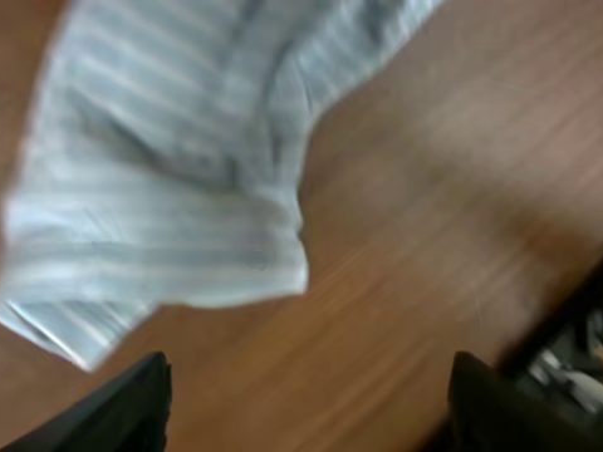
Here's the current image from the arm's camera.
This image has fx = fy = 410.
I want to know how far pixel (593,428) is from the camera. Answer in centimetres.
39.1 centimetres.
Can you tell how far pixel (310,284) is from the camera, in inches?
9.0 inches.
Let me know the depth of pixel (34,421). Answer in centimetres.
18.2 centimetres.
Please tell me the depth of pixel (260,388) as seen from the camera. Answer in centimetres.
23.9 centimetres.
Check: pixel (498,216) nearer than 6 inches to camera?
No.
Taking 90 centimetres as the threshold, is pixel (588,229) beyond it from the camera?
No.
